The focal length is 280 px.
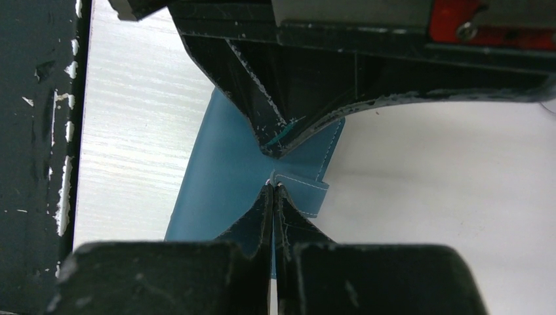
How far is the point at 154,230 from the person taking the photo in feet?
0.56

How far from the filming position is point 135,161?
0.544 ft

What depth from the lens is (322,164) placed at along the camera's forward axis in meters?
0.17

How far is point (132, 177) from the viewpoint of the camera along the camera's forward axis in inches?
6.56

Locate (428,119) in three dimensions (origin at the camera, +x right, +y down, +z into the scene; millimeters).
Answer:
(99, -26, 183)

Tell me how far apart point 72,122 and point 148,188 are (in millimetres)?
56

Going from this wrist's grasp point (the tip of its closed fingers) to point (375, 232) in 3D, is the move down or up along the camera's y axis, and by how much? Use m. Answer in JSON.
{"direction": "down", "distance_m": 0.033}

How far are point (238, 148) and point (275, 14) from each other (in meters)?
0.11

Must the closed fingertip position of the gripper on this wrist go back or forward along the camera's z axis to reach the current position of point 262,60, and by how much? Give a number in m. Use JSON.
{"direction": "back", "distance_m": 0.051}

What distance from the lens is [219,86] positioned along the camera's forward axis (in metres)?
0.12

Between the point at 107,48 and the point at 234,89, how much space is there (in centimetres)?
9.0

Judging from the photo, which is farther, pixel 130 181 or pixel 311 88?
pixel 130 181

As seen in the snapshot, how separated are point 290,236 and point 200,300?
2.10 inches

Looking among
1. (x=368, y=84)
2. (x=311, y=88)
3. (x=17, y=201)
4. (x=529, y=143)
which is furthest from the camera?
(x=529, y=143)

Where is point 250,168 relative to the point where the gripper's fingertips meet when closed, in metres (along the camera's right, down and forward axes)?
(-0.014, -0.011, 0.016)

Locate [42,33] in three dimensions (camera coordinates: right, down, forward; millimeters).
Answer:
(-126, -67, 151)

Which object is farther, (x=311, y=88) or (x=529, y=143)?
(x=529, y=143)

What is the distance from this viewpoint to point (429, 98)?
0.201 ft

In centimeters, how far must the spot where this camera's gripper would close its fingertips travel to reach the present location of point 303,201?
2.9

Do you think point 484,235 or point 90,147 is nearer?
point 90,147

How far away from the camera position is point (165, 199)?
0.17m

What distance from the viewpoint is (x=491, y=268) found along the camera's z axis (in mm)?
203

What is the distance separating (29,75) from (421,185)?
0.24 m

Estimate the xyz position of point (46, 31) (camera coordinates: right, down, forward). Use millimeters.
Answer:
(-124, -69, 151)

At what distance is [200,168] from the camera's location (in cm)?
16.6

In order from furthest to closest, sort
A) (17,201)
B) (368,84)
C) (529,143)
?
(529,143) > (17,201) > (368,84)
